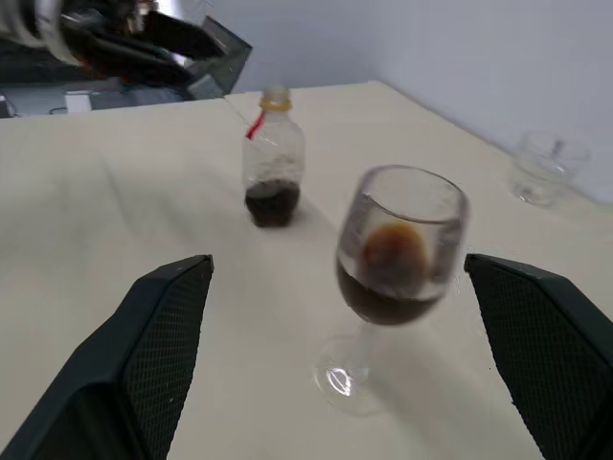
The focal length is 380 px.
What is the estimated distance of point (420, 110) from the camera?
2.548 feet

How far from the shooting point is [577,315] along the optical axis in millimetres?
66

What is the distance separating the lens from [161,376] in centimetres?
6.9

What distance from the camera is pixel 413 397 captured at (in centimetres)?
30.0

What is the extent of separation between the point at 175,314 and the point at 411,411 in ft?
0.892

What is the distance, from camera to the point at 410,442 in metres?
0.273

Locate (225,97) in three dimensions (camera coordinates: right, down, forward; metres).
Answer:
(-0.151, -0.265, 0.751)

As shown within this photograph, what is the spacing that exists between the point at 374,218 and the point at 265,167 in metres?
0.230

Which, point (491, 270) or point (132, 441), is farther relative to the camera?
point (491, 270)

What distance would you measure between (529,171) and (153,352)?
583 mm

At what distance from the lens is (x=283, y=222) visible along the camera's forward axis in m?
0.454

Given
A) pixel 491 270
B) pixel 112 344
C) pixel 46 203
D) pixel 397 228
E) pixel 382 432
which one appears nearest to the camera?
pixel 112 344

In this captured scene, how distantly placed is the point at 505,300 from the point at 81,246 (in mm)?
418

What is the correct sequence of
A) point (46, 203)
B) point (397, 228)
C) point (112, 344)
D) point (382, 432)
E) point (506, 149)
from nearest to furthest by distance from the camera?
point (112, 344)
point (397, 228)
point (382, 432)
point (46, 203)
point (506, 149)

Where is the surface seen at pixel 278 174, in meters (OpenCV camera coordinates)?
(-0.025, -0.060, 0.410)

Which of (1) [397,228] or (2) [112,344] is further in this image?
(1) [397,228]

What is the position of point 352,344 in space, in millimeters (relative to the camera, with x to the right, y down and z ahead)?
(46, 101, 332)

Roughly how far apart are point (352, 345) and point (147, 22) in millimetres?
326

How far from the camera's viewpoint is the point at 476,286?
98 millimetres

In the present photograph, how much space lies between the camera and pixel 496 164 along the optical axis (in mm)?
626

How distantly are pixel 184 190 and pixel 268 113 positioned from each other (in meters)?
0.170

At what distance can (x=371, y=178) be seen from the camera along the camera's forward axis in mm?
217

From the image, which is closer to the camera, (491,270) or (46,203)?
(491,270)
